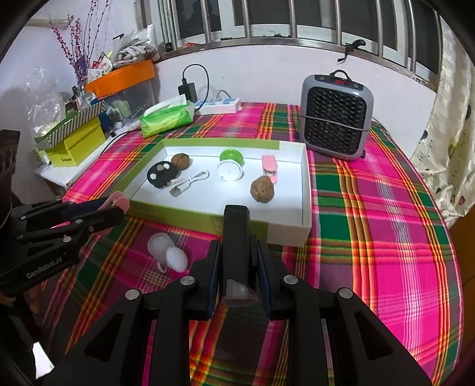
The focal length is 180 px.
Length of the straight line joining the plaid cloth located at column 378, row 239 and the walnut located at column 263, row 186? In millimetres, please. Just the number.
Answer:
152
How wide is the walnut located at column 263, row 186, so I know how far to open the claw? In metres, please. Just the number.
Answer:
0.027
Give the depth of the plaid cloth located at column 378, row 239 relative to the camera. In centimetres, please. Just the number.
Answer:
16.0
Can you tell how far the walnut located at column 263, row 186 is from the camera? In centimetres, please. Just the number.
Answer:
19.9
